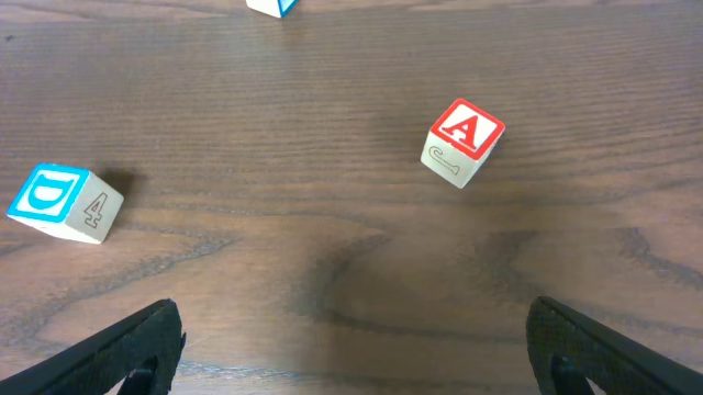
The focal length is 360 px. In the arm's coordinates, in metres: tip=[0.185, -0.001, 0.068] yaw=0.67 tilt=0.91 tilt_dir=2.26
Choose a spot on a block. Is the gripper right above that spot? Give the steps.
Block: at (67, 203)
Where the gripper would land: (351, 350)
Error right in the picture ≈ -0.135 m
Error up in the picture ≈ 0.060 m
Picture right, in the arm's axes = (cos(yaw), sin(yaw)) = (cos(0.67), sin(0.67)) = (0.784, 0.621)
Picture up, in the arm's axes = (-sin(yaw), cos(yaw)) = (-0.621, 0.784)
Move = error right × picture right + error up × picture up = -0.135 × (0.784, 0.621) + 0.060 × (-0.621, 0.784) = (-0.143, -0.037) m
Target = tip + move = (0.185, -0.001) + (-0.143, -0.037) = (0.042, -0.038) m
Length of the move = √((-0.143)² + (-0.037)²) = 0.148 m
Lined up (within 0.02 m)? 0.148 ≥ 0.02, so no
